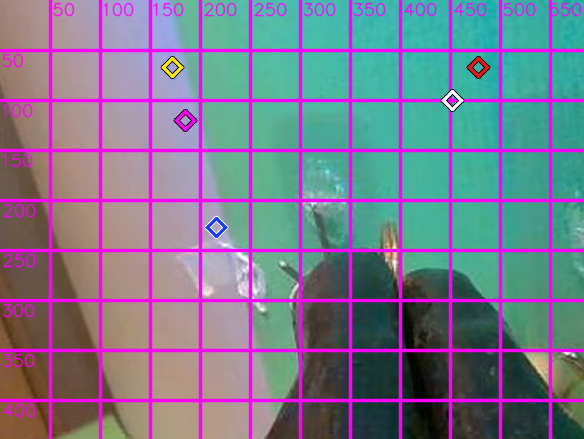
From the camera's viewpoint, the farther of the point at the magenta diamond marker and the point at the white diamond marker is the point at the magenta diamond marker.
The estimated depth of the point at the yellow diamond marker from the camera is 12 inches.
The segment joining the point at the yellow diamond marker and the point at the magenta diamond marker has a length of 1 inch.
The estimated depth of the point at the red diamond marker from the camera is 6 inches.
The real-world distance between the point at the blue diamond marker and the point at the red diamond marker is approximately 8 inches.
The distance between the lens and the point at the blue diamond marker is 13 inches.
